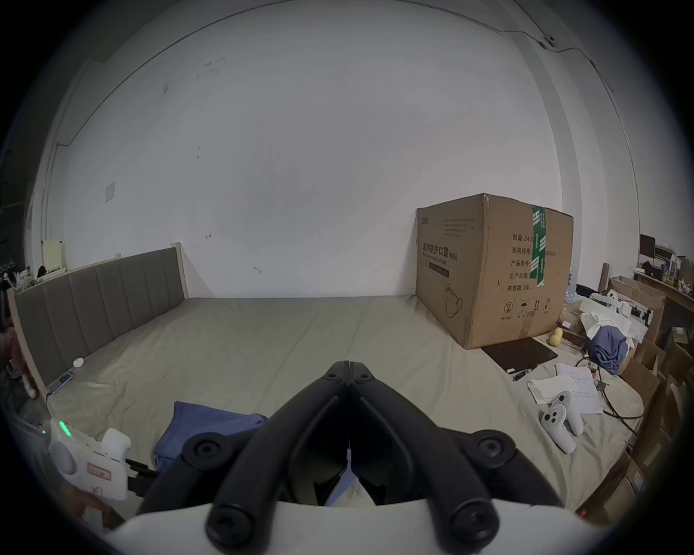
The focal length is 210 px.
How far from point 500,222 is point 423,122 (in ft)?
2.886

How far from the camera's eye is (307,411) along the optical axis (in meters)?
0.066

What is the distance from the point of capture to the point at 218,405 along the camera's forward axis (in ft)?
1.179

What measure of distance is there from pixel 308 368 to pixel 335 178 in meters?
0.936

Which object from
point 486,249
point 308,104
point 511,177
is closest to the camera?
point 486,249

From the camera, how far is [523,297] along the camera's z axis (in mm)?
539

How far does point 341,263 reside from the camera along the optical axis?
1.140 m

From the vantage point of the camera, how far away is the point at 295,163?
1005 mm

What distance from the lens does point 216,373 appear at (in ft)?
1.540

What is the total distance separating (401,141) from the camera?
0.973m

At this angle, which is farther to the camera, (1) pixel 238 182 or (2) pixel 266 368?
(1) pixel 238 182

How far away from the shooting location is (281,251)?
3.677ft

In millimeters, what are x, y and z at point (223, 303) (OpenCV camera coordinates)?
(-720, 148, 1059)

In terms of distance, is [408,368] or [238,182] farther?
[238,182]

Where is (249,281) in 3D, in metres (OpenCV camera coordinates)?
(-0.585, 0.020, 1.158)

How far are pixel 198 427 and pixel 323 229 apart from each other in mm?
1019

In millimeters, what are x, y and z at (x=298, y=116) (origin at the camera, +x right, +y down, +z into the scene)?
(-281, -934, 933)

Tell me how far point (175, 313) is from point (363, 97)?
5.382ft

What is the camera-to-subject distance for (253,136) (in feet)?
3.124

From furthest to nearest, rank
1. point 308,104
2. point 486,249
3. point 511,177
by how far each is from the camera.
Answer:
point 511,177
point 308,104
point 486,249

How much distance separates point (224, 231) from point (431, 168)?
1274mm

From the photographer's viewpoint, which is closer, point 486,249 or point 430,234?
point 486,249

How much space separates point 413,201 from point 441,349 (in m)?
0.810
